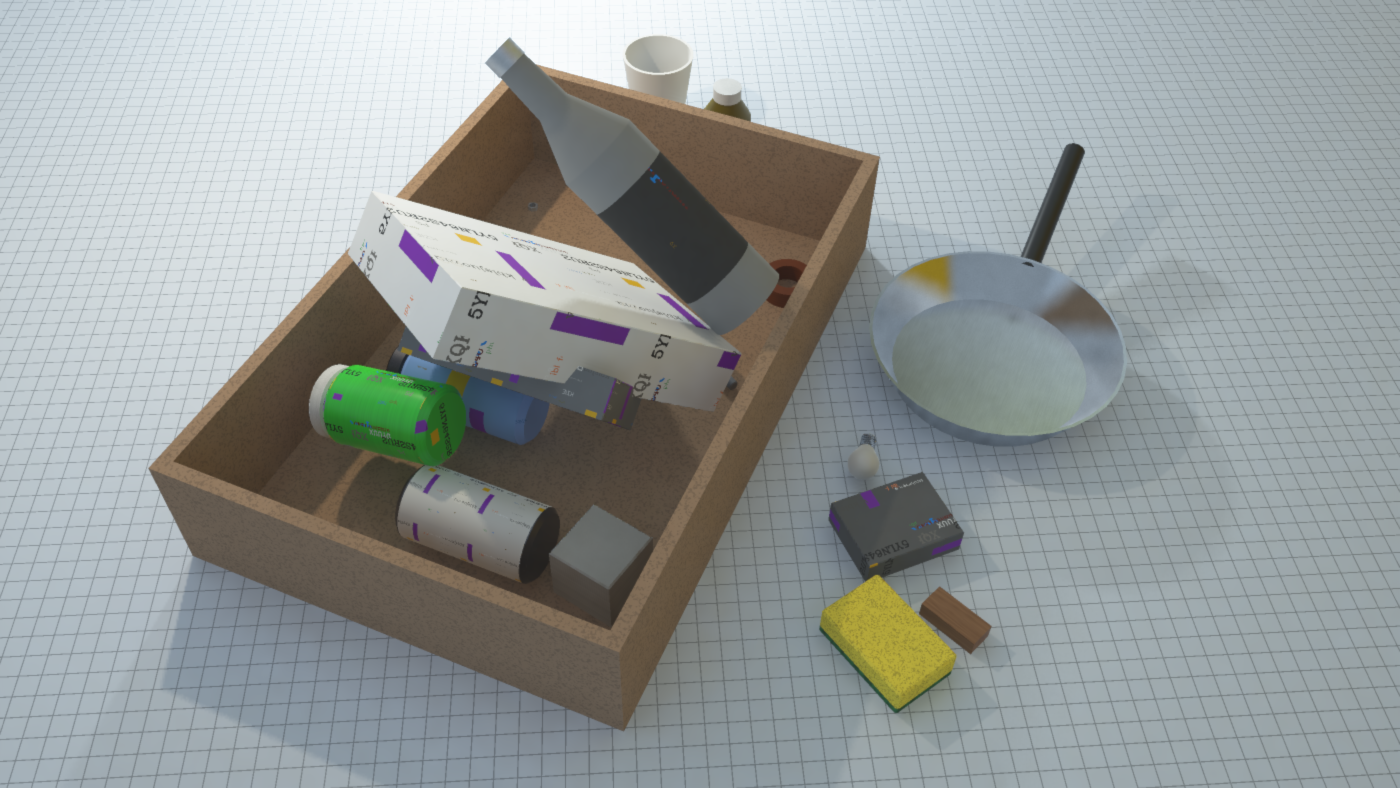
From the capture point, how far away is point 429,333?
929 millimetres

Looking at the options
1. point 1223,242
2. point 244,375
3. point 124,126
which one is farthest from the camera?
point 124,126

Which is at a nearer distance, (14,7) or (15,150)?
(15,150)

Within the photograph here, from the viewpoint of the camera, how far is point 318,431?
1.059 metres

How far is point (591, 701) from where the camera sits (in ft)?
3.078

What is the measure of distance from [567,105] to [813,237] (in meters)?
0.383

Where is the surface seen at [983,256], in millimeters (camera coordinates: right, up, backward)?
(284, 138, -1253)

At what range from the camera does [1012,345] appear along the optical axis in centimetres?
122.5

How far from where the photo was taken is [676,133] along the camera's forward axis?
4.255 ft

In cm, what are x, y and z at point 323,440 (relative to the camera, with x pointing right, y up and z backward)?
(-34.1, -4.2, -113.1)

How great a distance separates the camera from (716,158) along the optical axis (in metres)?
1.299

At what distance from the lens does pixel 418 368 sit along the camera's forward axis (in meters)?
1.114

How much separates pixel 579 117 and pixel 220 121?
0.627 metres

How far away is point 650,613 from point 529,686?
0.125 m

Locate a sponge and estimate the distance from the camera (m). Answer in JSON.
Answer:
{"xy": [887, 643], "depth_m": 0.975}

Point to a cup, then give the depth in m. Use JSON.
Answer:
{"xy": [659, 60], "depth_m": 1.432}

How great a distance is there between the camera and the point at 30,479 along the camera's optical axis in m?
1.100

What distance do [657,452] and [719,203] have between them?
339mm

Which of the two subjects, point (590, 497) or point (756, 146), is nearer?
point (590, 497)
